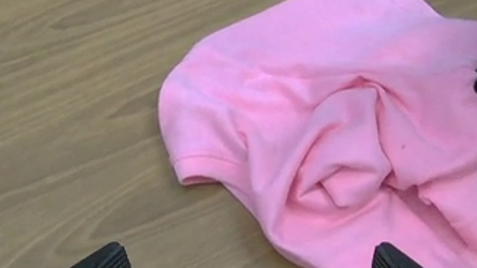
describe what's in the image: A crumpled pink shirt lies on a brown wood-grain surface, with dark gripper tips at the bottom edge.
Check whether the shirt at <385, 148> lies right of the TCP. (Y/N) Y
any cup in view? No, no cup in view.
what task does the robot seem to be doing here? Probably handling or folding a garment.
